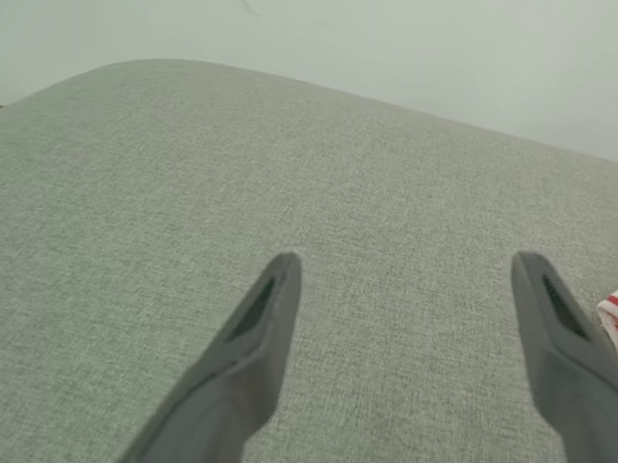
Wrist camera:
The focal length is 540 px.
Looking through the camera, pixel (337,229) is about 10.5 in away.
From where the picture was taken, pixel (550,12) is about 19.5 in away.
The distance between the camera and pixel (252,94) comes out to 16.0 in.
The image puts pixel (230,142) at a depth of 13.1 in.
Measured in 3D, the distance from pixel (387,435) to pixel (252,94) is 11.4 in.
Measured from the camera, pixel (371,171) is 12.5 in away.
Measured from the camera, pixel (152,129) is 13.5 in away.
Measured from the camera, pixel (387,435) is 7.2 in away.
